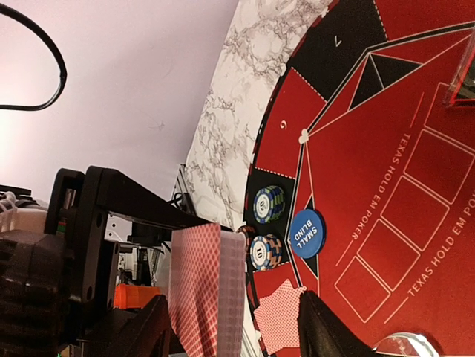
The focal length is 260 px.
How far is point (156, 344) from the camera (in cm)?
7.8
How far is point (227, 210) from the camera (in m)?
0.413
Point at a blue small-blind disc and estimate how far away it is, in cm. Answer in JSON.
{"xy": [306, 233], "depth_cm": 23.9}
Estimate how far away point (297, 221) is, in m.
0.253
